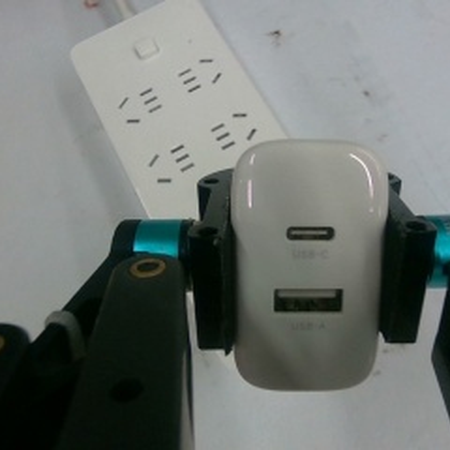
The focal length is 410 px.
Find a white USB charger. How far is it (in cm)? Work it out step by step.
Location: (310, 261)
Opposite edges: (309, 141), (309, 390)
Apparent size = 390 - 141 = 249 px
Actual size ~ 5.9 cm
Distance = focal length * actual size / apparent size = 410 * 5.9 / 249 = 9.7 cm
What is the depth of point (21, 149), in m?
0.265
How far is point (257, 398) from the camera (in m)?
0.214
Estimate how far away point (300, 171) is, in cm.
9.2
